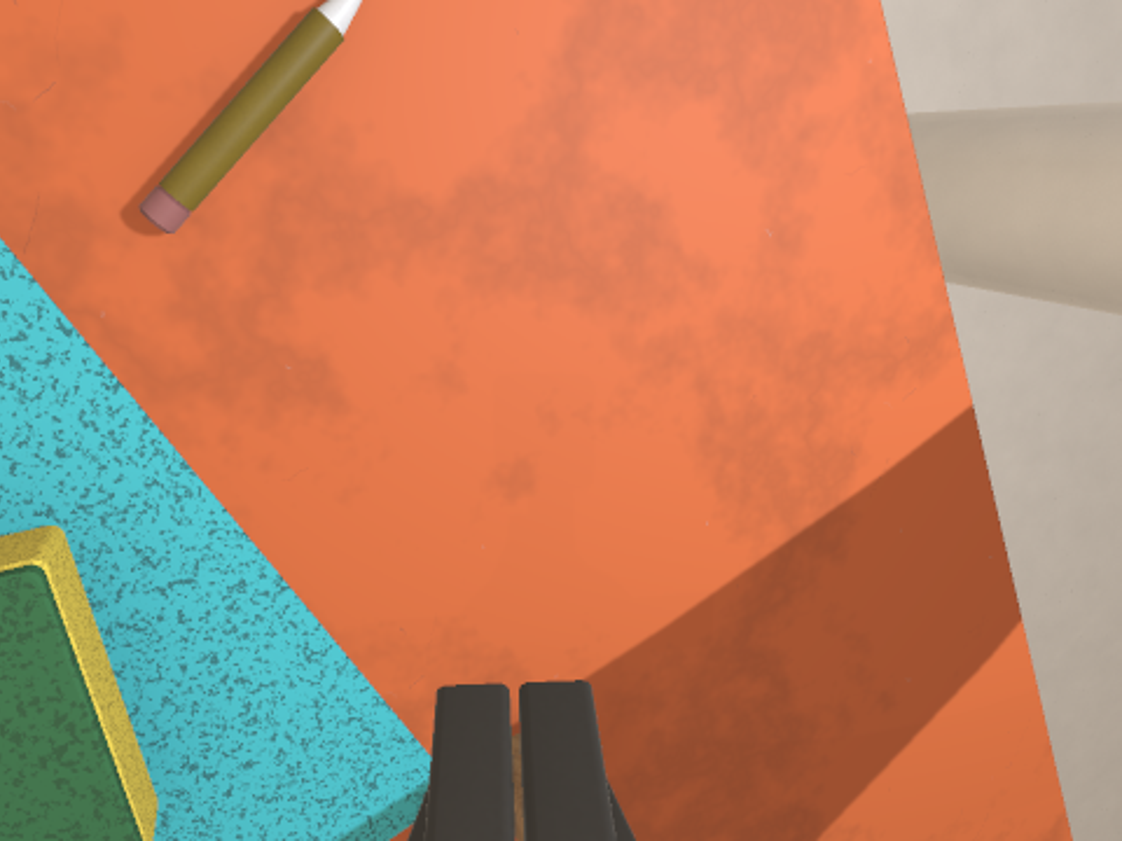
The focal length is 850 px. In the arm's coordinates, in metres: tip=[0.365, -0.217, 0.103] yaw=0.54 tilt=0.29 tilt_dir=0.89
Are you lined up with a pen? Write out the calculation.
Pen: pixel (248, 115)
Where the gripper would land: (340, 361)
Offset right in the picture ≈ -0.018 m
Offset up in the picture ≈ 0.070 m
Picture right, in the arm's axes = (cos(yaw), sin(yaw)) = (cos(0.54), sin(0.54)) = (0.858, 0.514)
Picture up, in the arm's axes = (-sin(yaw), cos(yaw)) = (-0.514, 0.858)
Move = offset right × picture right + offset up × picture up = -0.018 × (0.858, 0.514) + 0.070 × (-0.514, 0.858) = (-0.051, 0.051) m
New position = tip + move = (0.365, -0.217) + (-0.051, 0.051) = (0.314, -0.166) m
Distance to move = √((-0.051)² + 0.051²) = 0.072 m
Lined up (within 0.02 m)? 0.072 ≥ 0.02, so no
